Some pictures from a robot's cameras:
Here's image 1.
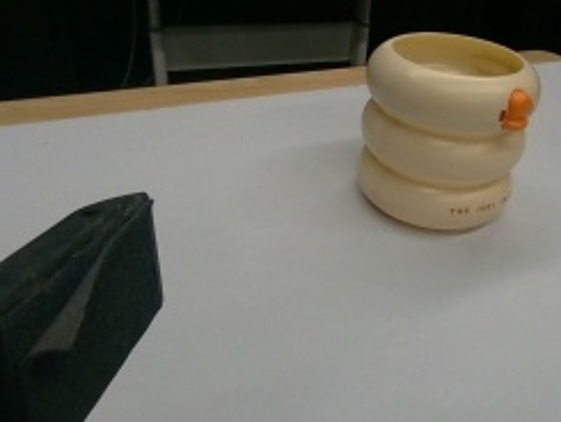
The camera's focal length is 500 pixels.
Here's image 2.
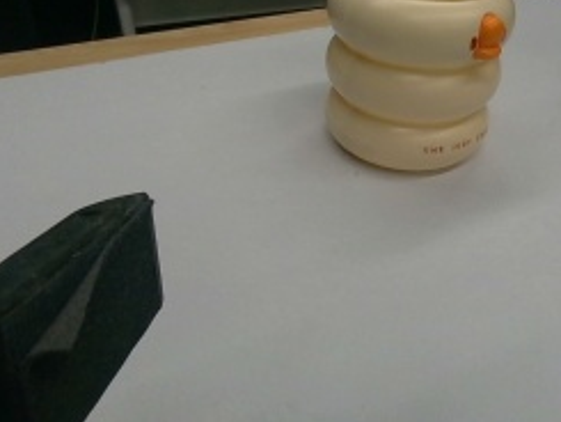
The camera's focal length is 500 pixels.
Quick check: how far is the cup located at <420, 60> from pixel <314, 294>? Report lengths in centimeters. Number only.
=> 12.4
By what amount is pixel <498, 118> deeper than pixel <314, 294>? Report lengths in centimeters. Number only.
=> 11.3
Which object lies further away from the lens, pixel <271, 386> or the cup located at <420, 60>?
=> cup located at <420, 60>
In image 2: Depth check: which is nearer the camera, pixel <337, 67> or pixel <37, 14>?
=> pixel <337, 67>
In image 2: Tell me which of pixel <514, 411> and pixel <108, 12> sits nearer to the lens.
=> pixel <514, 411>
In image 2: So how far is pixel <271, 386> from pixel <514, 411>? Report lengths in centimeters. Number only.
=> 9.0
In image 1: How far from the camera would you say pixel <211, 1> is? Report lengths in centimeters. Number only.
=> 164.2
